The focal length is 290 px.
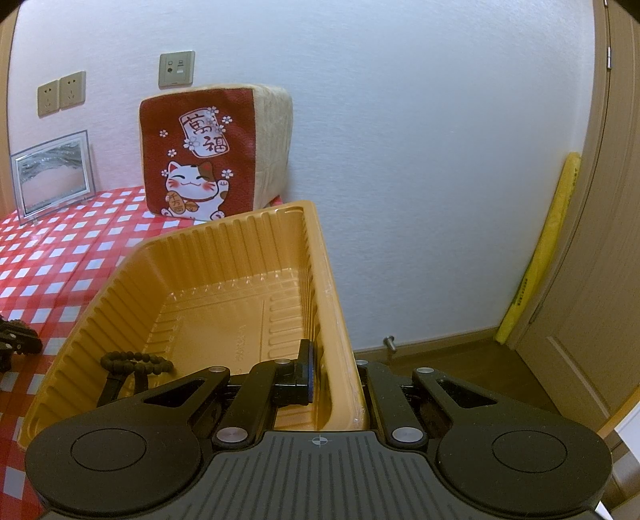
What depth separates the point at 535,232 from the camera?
3.328 ft

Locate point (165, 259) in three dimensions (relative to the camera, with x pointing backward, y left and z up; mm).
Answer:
(-298, 169, 18)

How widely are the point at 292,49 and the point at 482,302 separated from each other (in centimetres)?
118.6

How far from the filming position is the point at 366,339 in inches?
44.47

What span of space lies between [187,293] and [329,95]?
0.572 metres

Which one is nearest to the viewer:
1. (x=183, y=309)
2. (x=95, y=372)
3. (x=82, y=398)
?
(x=82, y=398)

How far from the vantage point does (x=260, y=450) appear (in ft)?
0.167

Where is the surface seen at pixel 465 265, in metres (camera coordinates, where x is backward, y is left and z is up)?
(-1.024, -0.548, 0.039)

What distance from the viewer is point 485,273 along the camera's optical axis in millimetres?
1072

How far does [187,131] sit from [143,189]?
0.291 m

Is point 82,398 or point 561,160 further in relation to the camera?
point 561,160

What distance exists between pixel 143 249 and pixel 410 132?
0.700 metres

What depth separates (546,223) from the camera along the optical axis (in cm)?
97.7

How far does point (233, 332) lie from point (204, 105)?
0.336 metres

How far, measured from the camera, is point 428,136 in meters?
0.721

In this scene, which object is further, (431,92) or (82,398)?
(431,92)

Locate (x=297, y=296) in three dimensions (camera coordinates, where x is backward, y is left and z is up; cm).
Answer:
(-26.5, 1.9, -1.8)

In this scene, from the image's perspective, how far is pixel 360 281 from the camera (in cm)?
95.5

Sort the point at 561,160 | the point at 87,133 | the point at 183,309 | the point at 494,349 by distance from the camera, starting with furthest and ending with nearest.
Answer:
the point at 494,349 > the point at 561,160 > the point at 87,133 > the point at 183,309

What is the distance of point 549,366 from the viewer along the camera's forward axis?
1012mm

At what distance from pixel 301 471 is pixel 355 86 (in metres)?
0.759

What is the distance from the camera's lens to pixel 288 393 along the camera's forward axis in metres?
0.088

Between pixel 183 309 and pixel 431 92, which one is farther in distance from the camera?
pixel 431 92
